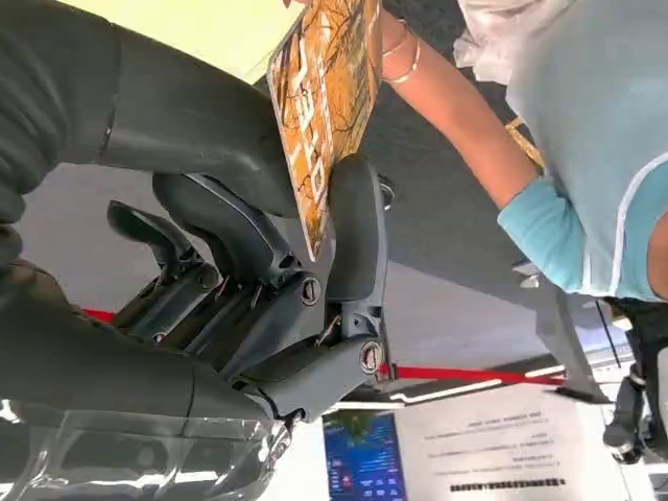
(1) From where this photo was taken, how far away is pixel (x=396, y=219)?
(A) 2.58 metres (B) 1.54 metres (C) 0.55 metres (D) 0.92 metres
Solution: A
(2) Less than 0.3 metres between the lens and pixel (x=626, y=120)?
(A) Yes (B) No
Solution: B
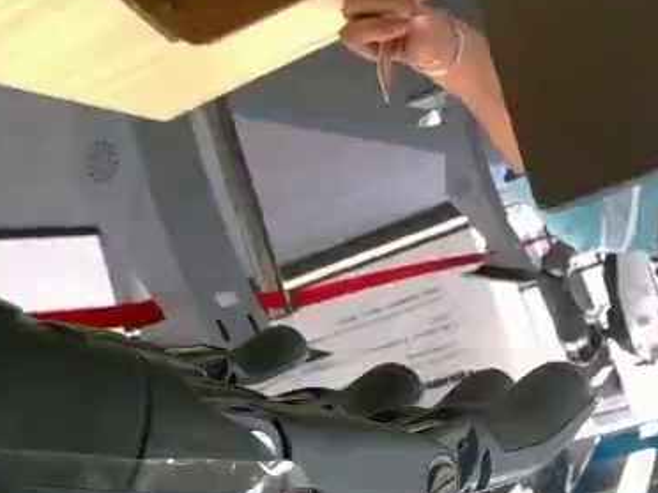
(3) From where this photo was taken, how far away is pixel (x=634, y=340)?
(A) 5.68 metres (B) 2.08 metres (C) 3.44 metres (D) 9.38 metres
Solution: B
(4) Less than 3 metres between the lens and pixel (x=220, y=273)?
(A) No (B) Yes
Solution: B
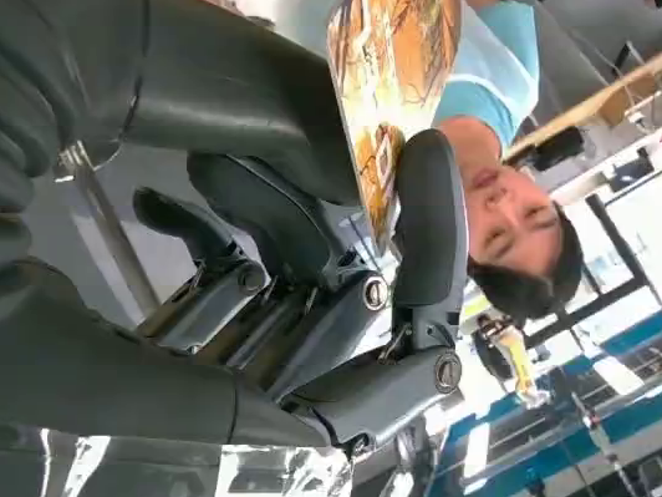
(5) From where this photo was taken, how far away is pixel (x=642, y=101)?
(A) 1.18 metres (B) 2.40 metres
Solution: B
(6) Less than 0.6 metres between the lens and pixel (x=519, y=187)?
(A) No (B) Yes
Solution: A
